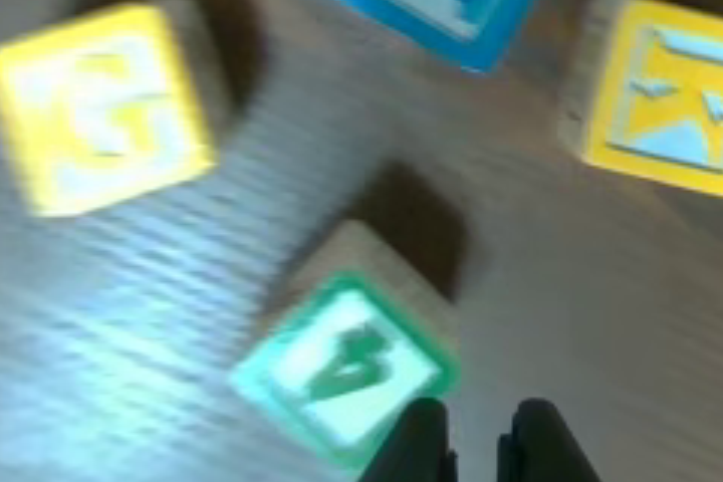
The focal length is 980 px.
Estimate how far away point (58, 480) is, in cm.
20.5
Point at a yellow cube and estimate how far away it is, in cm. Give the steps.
Position in the image: (679, 67)
Edges: (648, 179), (690, 9)
Size in pixels = √((690 − 648)² + (179 − 9)²) = 175 px
True size ≈ 3.0 cm
Distance = focal length × true size ÷ size in pixels = 980 × 3.0 ÷ 175 = 16.8 cm
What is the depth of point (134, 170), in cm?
16.5
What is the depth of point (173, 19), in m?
0.170
